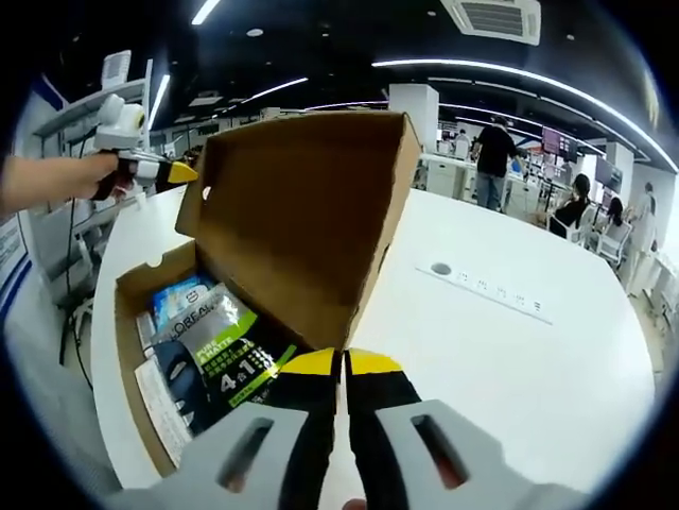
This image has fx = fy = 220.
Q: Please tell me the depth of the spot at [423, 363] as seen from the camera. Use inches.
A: About 8.7 inches
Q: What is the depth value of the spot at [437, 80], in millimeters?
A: About 3673 millimeters
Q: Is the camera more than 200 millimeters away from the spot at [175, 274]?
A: Yep
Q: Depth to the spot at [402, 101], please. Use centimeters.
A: About 446.7 centimeters
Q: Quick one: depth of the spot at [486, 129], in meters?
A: About 1.890 meters
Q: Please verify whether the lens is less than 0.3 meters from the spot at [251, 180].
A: Yep
